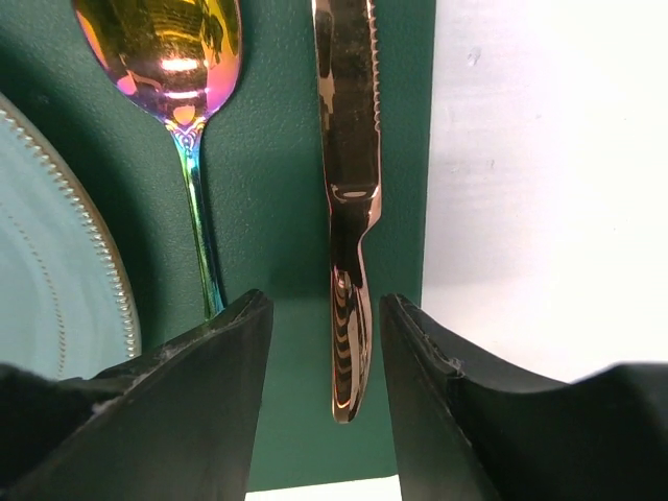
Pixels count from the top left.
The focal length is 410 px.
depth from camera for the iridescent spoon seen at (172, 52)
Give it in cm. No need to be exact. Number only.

12

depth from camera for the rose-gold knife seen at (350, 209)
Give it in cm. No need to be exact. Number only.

15

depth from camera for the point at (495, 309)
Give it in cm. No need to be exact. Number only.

18

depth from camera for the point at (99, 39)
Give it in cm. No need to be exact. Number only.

11

